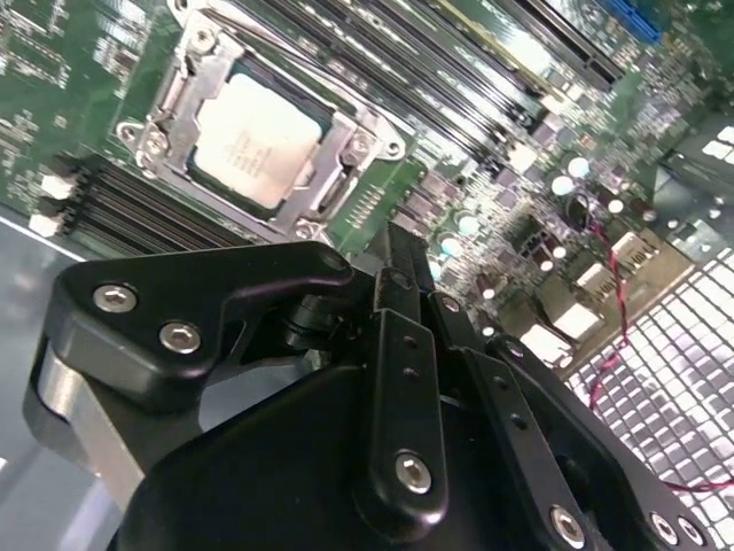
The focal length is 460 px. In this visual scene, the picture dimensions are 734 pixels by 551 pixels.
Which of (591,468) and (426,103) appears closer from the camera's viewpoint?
(591,468)

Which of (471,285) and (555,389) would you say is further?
(471,285)

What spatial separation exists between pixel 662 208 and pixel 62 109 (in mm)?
256

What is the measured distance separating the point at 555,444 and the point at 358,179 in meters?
0.129

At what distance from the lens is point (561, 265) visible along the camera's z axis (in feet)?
0.708

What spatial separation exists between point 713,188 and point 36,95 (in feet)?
0.876

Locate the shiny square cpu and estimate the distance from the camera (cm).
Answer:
[258, 138], 18.1 cm

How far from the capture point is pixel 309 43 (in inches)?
6.65

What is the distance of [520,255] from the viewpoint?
20.2cm

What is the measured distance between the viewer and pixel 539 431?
0.085 meters

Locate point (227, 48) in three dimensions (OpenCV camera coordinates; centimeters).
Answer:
(-5.1, -8.2, 16.6)

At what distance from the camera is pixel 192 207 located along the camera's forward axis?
203 mm

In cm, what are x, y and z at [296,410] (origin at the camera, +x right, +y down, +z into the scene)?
(-1.1, 2.3, 7.4)

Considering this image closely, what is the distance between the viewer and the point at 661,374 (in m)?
0.166

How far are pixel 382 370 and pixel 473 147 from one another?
133 mm

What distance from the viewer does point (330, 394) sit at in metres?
0.081

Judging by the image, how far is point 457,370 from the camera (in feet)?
0.338

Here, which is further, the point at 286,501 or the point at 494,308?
the point at 494,308
